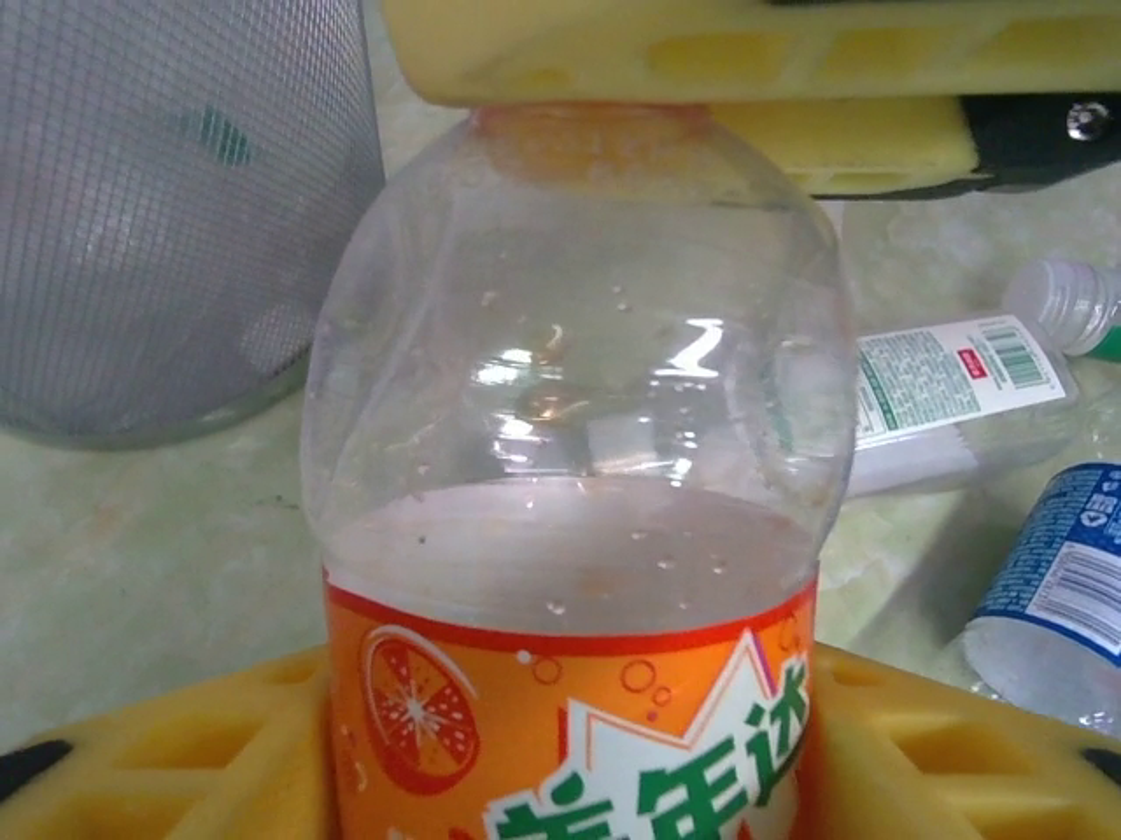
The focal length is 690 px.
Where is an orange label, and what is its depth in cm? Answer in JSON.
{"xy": [473, 734], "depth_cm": 5.9}
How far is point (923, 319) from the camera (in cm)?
33.5
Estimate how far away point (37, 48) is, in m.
0.171
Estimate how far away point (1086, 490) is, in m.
0.236
